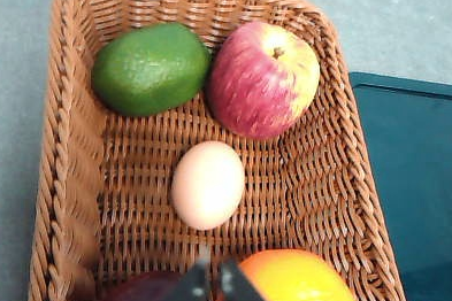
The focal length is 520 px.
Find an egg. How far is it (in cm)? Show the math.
Pixel: (208, 184)
Endpoints: (208, 141), (208, 229)
Size in the image = 229 - 141 = 88 px
True size ≈ 5.4 cm
Distance = focal length * true size / size in the image = 520 * 5.4 / 88 = 31.9 cm
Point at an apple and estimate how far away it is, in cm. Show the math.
Pixel: (265, 78)
Endpoints: (232, 131), (291, 32)
Size in the image = sqrt((291 - 232)^2 + (131 - 32)^2) = 115 px
True size ≈ 7.7 cm
Distance = focal length * true size / size in the image = 520 * 7.7 / 115 = 34.8 cm
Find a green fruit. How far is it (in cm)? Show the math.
Pixel: (150, 71)
Endpoints: (93, 88), (207, 50)
Size in the image = sqrt((207 - 93)^2 + (88 - 50)^2) = 120 px
True size ≈ 7.7 cm
Distance = focal length * true size / size in the image = 520 * 7.7 / 120 = 33.4 cm
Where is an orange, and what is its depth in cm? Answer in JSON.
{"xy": [298, 284], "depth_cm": 27.0}
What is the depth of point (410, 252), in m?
0.39
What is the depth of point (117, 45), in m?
0.32
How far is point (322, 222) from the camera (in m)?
0.34
